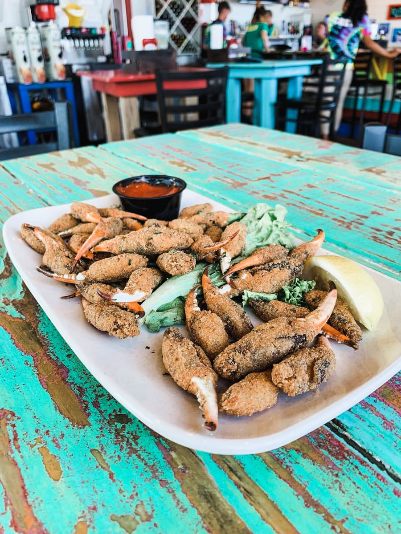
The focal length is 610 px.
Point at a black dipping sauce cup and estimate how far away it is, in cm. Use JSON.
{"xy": [153, 202], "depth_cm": 55.7}
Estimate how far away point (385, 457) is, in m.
0.364
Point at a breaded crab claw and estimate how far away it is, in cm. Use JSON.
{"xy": [272, 342], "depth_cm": 38.5}
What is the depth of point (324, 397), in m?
0.372
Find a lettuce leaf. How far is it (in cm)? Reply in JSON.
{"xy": [182, 285], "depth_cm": 44.5}
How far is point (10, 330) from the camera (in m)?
0.457
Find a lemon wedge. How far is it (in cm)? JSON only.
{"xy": [348, 285], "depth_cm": 42.8}
